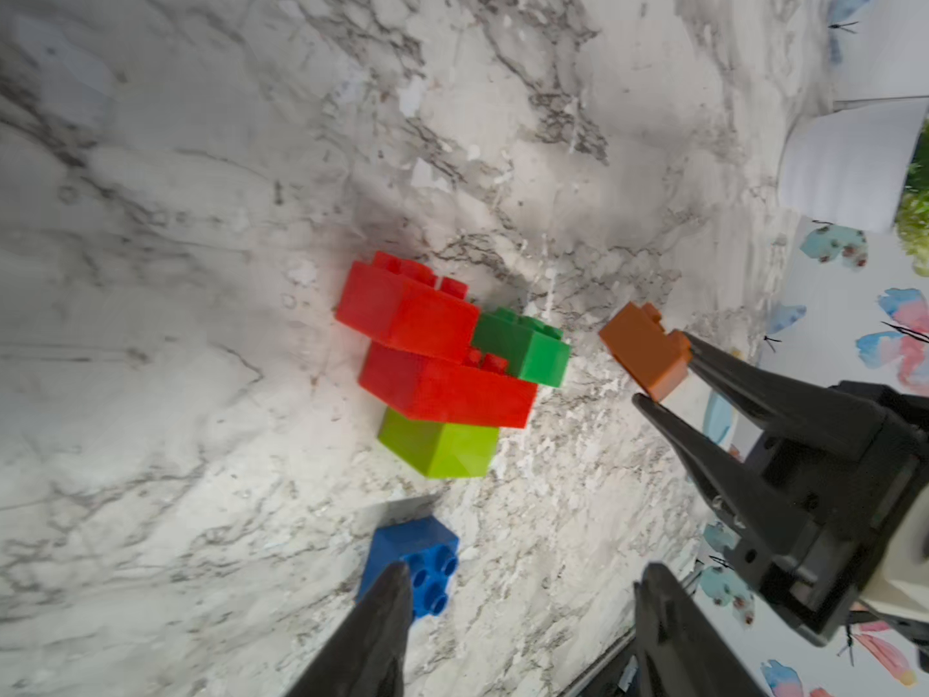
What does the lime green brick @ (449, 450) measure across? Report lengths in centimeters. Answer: It measures about 1.9cm.
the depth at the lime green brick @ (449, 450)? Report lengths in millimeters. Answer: The lime green brick @ (449, 450) sits about 156mm away.
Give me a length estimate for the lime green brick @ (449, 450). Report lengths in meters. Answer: It's 0.044m long.
